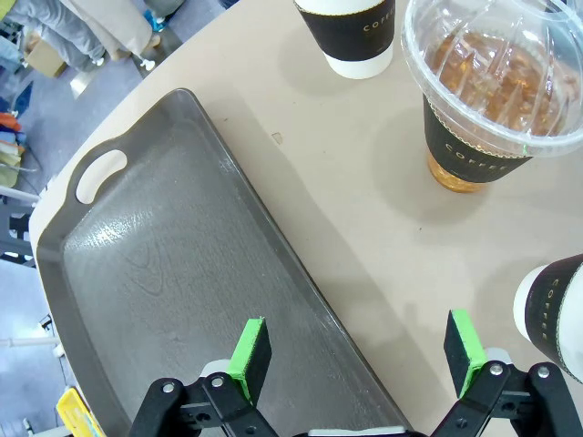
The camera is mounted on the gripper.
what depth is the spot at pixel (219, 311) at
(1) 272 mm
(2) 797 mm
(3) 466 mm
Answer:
1
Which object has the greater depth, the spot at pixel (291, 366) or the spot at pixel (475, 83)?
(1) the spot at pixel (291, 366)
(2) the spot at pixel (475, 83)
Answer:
1
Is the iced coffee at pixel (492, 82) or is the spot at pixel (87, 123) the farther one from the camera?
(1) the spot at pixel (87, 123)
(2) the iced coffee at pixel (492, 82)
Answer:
1
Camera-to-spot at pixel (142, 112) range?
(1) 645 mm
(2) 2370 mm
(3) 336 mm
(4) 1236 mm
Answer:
3
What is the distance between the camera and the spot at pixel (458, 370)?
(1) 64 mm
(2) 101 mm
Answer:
2
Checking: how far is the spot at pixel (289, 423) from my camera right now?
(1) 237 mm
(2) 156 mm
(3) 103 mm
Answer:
1
